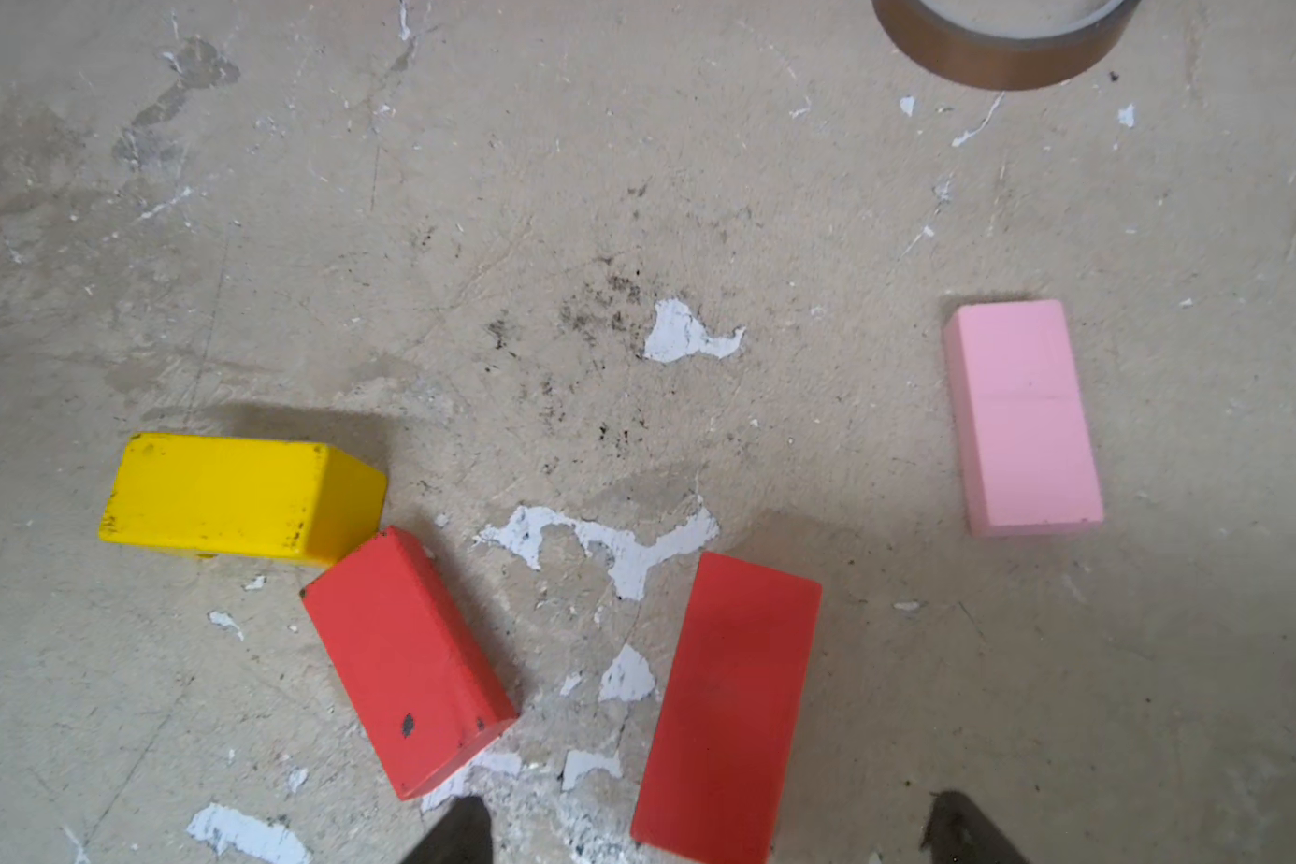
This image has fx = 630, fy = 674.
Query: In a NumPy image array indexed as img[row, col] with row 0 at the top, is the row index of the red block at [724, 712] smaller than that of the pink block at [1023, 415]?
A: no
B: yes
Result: A: no
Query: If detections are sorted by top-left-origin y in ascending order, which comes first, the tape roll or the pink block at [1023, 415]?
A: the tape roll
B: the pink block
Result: A: the tape roll
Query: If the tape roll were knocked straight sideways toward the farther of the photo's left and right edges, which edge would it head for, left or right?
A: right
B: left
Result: B: left
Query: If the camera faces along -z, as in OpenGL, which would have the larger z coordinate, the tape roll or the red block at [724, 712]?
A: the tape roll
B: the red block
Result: B: the red block
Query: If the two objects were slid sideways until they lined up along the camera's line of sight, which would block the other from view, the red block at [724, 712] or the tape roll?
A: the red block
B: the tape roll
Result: A: the red block
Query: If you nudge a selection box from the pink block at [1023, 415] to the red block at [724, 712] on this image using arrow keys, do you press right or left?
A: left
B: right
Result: A: left
